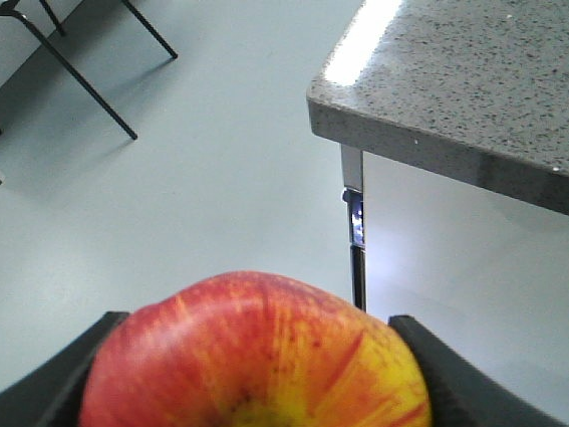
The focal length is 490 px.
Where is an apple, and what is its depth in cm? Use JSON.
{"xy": [253, 377], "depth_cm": 8.0}
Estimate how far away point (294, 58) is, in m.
1.565
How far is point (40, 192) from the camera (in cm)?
149.0
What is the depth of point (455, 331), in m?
0.552
